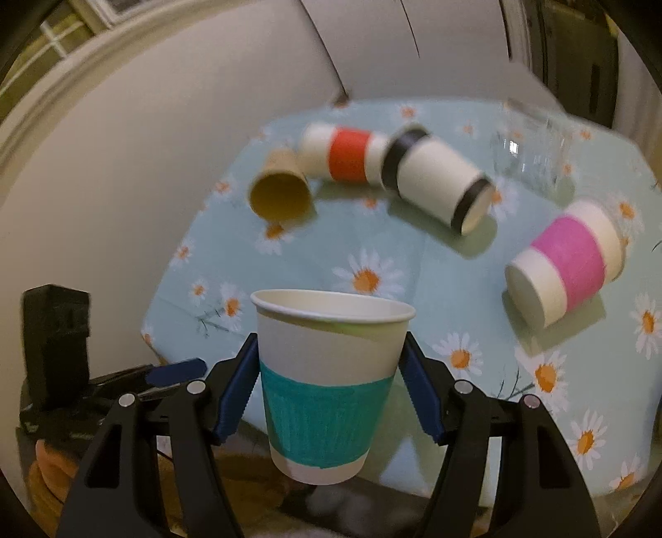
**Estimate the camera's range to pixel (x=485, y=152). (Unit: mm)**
roughly 237 millimetres

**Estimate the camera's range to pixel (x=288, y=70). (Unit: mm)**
roughly 898 millimetres

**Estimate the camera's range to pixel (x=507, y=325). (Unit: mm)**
roughly 158 millimetres

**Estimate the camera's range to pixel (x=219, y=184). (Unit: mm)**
roughly 425 millimetres

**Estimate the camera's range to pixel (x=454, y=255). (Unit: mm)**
roughly 202 millimetres

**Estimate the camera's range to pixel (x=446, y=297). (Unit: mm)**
roughly 189 millimetres

